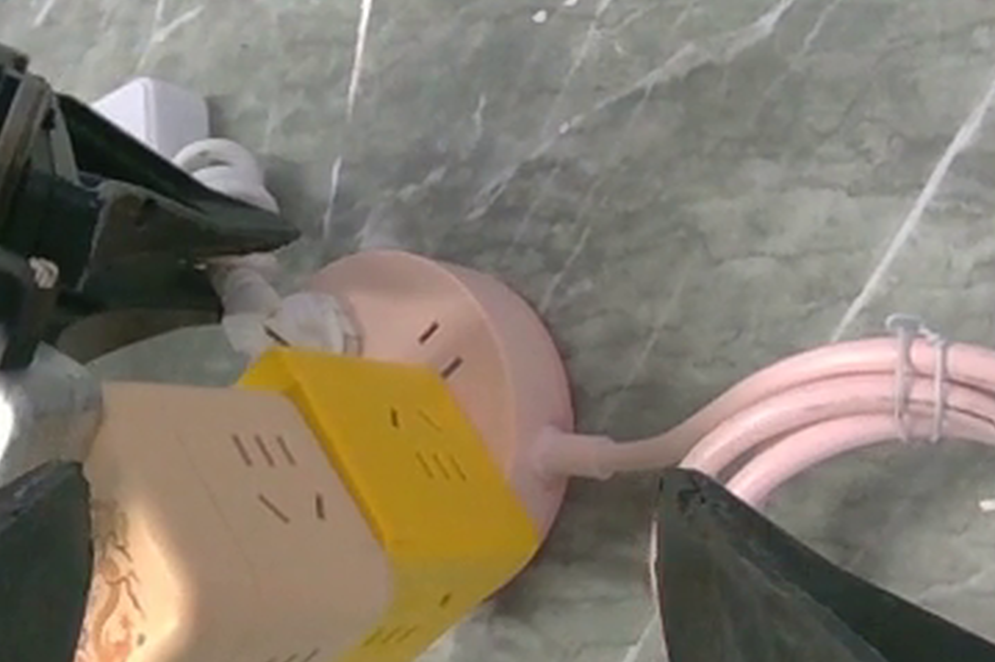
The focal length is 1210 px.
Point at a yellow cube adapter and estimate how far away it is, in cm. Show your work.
Pixel: (397, 436)
Endpoints: (363, 360), (438, 638)
Apparent span = sqrt((438 - 363)**2 + (638 - 360)**2) = 288 px
Physical span ~ 7.1 cm
Distance from the camera = focal length * physical span / apparent span = 1210 * 7.1 / 288 = 29.8 cm
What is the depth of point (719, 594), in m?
0.114
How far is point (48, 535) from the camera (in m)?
0.131
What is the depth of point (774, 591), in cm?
9.8
